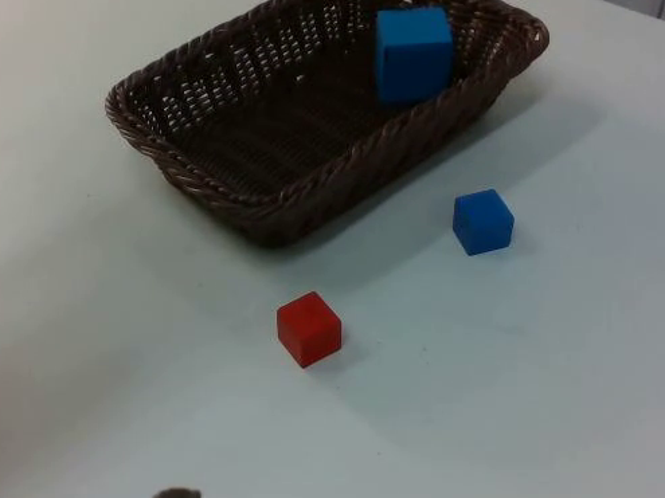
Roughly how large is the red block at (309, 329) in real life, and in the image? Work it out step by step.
Actual span ~ 3.9 cm
Endpoints: (294, 301), (324, 358)
Span in the image = sqrt((324 - 294)**2 + (358 - 301)**2) = 64 px
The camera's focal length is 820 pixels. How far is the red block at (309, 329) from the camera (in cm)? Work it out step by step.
Depth = focal length * actual span / span in the image = 820 * 3.9 / 64 = 50.0 cm
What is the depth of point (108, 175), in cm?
64.4
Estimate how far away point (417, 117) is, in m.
0.545
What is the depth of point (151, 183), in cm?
63.2
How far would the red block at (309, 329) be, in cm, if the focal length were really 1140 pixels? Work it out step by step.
Depth = focal length * actual span / span in the image = 1140 * 3.9 / 64 = 69.5 cm
